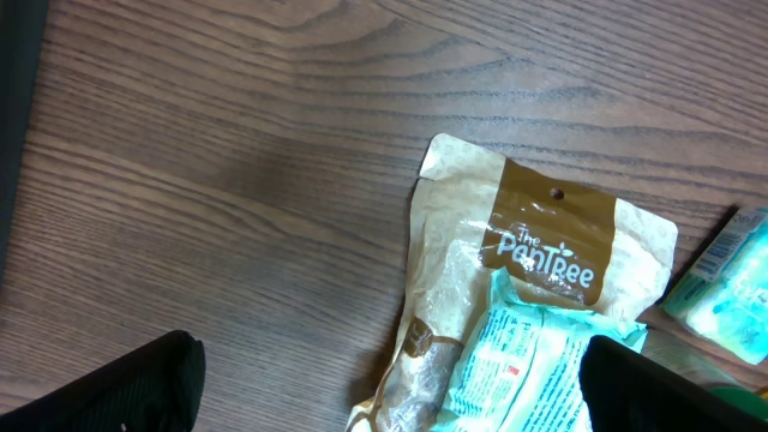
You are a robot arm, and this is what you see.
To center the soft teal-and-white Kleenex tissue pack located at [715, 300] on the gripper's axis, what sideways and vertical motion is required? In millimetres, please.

Right by 182 millimetres, down by 62 millimetres

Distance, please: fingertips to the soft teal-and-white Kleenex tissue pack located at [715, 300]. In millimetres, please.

216 millimetres

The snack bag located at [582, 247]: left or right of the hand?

Right

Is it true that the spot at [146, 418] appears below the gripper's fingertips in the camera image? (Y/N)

Y

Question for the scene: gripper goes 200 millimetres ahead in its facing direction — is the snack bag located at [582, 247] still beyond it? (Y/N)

N

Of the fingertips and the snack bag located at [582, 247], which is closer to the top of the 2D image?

The snack bag located at [582, 247]

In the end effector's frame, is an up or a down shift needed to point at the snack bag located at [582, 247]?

Down

